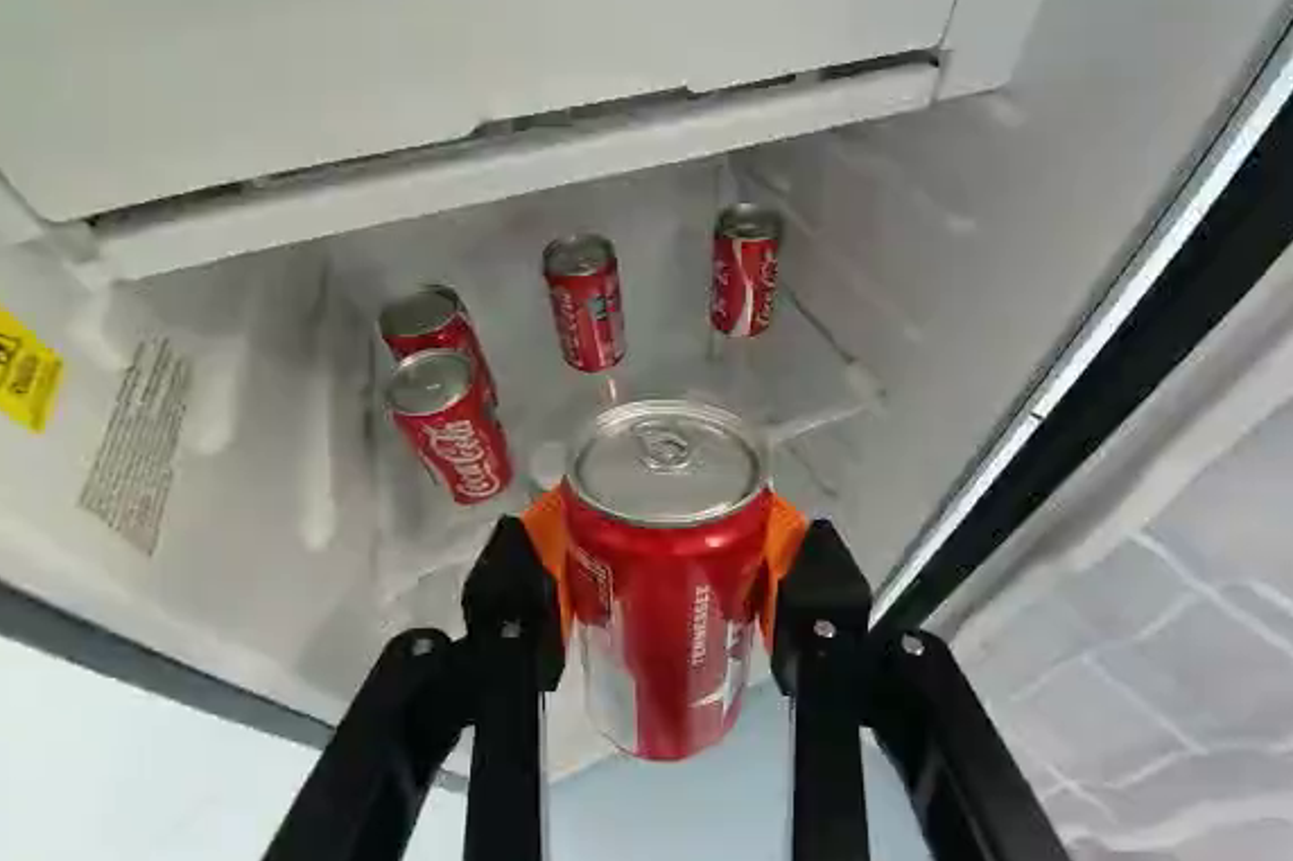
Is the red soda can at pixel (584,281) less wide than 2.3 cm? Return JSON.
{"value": false}
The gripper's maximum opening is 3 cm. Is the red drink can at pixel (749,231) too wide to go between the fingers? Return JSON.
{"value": true}
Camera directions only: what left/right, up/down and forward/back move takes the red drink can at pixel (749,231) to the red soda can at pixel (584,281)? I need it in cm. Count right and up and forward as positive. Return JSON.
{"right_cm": -12.5, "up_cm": -4.5, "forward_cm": -2.5}
